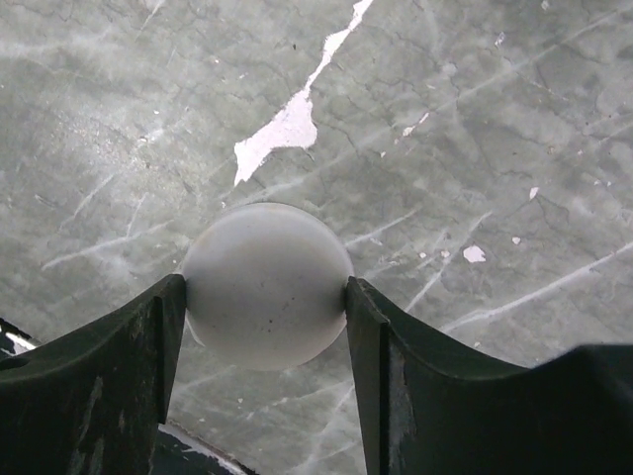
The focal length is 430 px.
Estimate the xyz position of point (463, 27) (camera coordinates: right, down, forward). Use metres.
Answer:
(0.045, -0.065, 0.135)

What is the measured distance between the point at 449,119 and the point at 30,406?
5.35 inches

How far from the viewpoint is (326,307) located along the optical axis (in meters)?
0.150

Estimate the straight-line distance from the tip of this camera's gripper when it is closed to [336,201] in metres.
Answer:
0.039

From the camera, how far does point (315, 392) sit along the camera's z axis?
0.581 ft

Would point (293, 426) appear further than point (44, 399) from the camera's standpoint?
Yes

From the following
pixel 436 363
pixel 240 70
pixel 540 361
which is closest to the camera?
pixel 436 363

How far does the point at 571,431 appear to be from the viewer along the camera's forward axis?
0.039 metres

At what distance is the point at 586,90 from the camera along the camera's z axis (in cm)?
14.3

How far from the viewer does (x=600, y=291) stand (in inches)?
6.57

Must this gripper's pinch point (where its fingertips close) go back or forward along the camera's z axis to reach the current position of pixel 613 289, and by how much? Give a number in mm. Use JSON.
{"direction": "forward", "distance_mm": 19}

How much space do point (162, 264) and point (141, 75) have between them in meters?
0.066

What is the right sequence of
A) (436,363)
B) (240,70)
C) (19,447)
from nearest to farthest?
(19,447)
(436,363)
(240,70)

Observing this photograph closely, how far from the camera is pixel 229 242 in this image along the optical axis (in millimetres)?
142

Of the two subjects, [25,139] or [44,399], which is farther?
[25,139]

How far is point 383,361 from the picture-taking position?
92 millimetres

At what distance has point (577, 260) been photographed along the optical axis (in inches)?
6.40

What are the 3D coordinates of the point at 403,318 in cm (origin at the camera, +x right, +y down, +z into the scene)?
(2.1, 2.0, 10.7)

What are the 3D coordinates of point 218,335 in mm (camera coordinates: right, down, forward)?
(-36, 35, 152)

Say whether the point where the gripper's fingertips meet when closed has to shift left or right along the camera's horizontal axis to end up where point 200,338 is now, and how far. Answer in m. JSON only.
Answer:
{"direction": "left", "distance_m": 0.026}

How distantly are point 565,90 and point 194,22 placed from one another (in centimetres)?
12.0

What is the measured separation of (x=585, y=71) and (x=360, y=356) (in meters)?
0.114

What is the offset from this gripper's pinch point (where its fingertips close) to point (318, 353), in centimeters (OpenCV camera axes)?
(1.8, 2.5, 1.3)

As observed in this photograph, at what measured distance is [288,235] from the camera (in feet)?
0.466

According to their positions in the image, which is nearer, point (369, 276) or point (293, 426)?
point (369, 276)

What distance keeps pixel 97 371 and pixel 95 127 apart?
96mm

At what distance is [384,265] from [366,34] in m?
0.078
